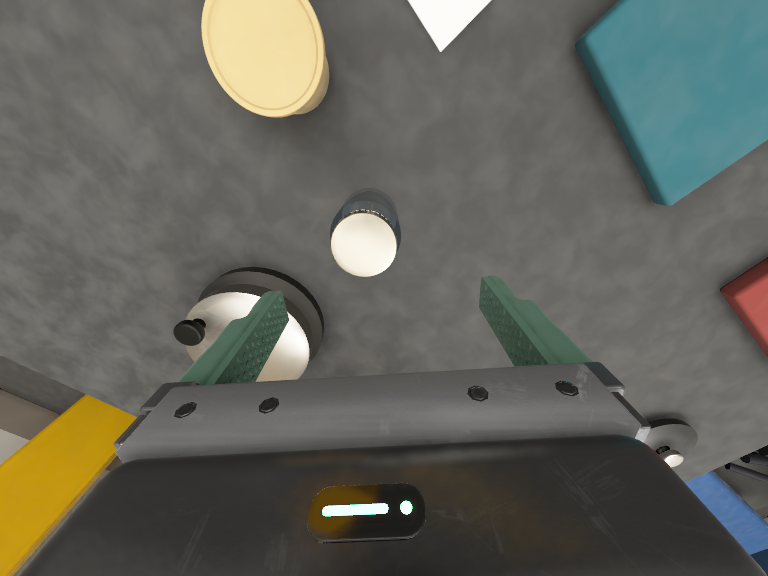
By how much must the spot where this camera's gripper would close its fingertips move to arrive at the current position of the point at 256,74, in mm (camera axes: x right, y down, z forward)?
(-114, -199, 94)

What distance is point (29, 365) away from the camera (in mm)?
516

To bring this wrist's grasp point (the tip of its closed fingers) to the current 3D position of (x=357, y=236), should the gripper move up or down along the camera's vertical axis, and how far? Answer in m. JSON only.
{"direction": "up", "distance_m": 0.055}

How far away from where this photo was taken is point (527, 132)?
1.169 ft

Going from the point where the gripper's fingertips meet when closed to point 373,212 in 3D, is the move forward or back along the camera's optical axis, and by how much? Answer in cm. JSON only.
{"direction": "forward", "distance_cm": 10.9}

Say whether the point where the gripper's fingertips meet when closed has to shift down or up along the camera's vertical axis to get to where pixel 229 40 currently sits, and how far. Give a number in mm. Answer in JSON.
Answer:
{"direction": "up", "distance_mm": 220}

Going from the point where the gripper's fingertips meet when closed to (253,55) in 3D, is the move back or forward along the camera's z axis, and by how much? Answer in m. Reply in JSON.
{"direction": "forward", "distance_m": 0.088}

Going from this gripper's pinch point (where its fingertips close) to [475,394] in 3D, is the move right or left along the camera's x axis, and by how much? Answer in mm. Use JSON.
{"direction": "right", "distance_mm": 23}

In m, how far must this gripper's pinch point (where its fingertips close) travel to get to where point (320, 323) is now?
0.313

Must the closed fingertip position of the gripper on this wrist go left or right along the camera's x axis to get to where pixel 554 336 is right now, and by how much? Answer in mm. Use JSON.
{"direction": "right", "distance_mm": 64}

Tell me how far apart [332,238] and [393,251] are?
6.0 cm

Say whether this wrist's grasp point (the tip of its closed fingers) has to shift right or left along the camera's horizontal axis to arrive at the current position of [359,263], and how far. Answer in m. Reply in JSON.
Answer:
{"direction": "left", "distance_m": 0.023}

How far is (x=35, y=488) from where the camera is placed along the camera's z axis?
1.232 meters

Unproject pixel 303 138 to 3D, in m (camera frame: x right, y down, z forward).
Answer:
(-0.101, -0.187, 0.358)

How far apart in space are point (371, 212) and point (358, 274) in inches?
2.44

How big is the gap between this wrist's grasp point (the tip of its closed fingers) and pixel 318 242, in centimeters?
28.0

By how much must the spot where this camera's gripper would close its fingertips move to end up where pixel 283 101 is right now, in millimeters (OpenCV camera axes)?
(-93, -180, 103)

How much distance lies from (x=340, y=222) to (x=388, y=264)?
0.061 meters

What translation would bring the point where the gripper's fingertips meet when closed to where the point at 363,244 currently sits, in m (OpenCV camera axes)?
(-0.018, -0.048, 0.110)

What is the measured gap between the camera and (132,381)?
0.533m
